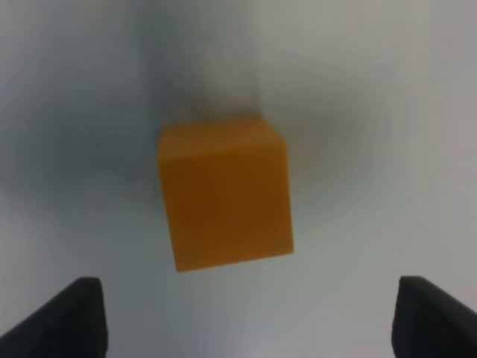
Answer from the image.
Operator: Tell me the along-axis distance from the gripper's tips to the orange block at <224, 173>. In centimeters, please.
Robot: 2.3 centimeters
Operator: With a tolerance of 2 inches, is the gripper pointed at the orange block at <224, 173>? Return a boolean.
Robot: true
